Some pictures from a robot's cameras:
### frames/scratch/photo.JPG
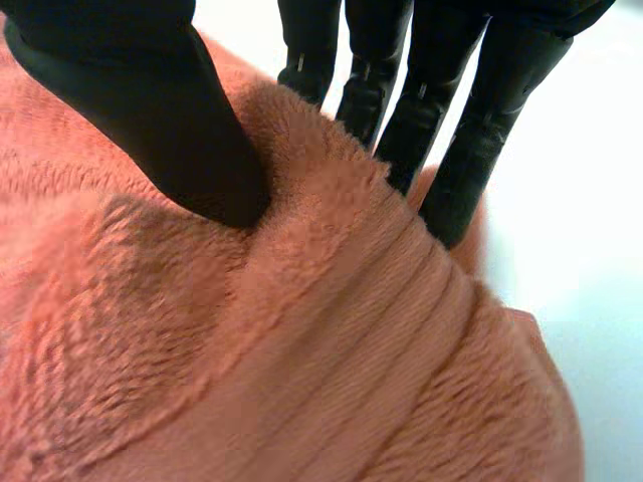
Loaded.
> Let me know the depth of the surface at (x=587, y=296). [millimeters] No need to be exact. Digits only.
354
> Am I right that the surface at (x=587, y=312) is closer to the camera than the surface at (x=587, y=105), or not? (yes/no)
Yes.
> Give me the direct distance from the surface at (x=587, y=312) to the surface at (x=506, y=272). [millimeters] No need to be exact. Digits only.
74
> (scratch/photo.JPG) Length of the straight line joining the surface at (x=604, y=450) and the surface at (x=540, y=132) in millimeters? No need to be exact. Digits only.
315
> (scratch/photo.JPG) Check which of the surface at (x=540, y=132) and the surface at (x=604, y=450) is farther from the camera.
surface at (x=540, y=132)
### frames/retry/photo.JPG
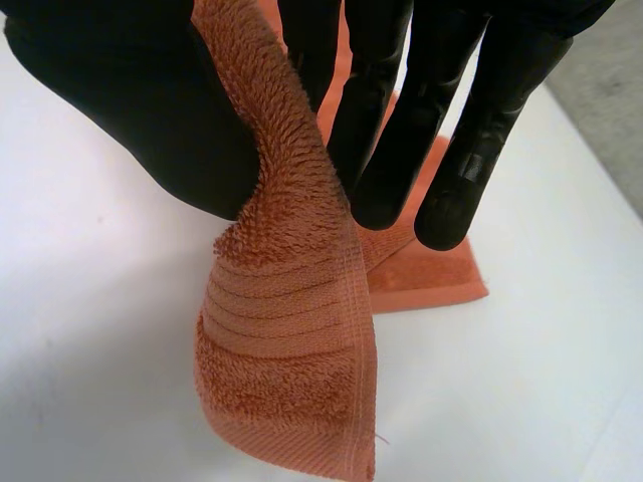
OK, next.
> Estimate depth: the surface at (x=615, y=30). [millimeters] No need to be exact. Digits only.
587
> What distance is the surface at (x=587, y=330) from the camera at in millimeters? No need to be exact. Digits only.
465
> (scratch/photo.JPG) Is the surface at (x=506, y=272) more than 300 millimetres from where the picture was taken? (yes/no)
Yes.
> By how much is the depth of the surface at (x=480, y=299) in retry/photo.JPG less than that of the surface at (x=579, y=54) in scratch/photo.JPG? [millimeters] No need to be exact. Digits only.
75
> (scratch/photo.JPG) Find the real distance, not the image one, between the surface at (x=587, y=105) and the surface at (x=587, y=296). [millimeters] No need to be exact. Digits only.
238
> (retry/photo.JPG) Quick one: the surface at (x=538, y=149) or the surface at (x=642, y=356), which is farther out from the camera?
surface at (x=538, y=149)
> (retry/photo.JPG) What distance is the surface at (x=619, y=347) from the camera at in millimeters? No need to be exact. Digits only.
475
